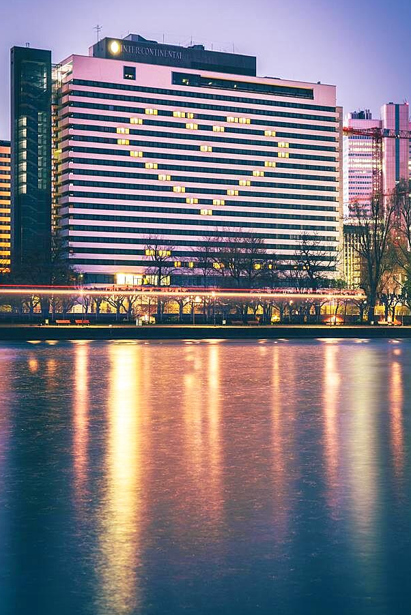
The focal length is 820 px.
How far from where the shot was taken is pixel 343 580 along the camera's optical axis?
6869mm

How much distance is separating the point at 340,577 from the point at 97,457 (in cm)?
637

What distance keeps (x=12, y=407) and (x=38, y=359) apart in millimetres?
17030

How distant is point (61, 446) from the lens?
13787 millimetres

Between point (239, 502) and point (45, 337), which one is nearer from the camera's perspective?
point (239, 502)

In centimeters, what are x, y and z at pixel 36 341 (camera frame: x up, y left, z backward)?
(-232, 1137, -5503)

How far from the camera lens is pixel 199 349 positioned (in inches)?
1807

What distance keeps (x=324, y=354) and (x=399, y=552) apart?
33666mm

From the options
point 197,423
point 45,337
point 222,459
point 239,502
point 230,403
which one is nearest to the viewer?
point 239,502

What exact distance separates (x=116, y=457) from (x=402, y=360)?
25.8 meters

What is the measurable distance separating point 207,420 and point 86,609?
1072 cm

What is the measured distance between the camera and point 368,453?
12939 millimetres

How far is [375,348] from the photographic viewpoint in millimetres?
48554

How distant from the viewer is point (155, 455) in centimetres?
1285

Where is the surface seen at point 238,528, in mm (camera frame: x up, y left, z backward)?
(-2292, -343, -8532)

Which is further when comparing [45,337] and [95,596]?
[45,337]

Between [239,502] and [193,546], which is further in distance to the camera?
[239,502]

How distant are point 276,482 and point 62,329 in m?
47.7

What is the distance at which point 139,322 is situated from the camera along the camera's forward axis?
7330 cm

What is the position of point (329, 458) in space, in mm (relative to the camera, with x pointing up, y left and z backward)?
(-2311, -1893, -12560)

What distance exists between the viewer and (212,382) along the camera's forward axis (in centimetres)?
2523

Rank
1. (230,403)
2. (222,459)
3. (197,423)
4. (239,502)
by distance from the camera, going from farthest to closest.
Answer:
(230,403) → (197,423) → (222,459) → (239,502)

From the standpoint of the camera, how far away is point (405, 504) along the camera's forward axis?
9.55 metres
